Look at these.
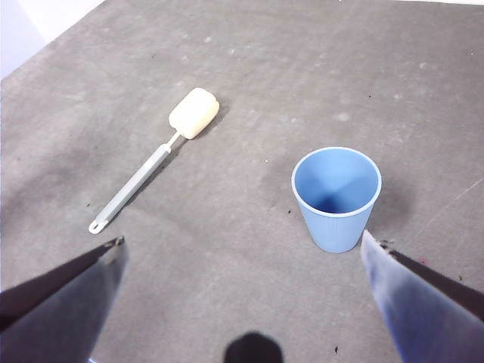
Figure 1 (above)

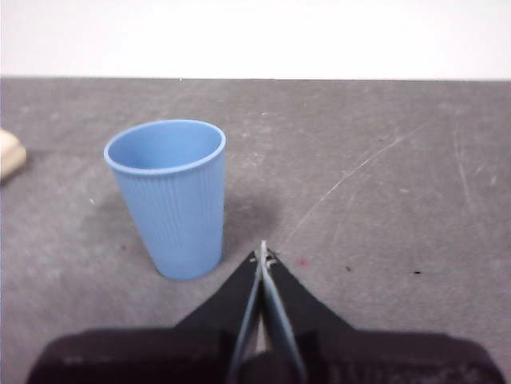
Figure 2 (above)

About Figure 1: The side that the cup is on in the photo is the right.
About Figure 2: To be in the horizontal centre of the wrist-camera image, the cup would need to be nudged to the right.
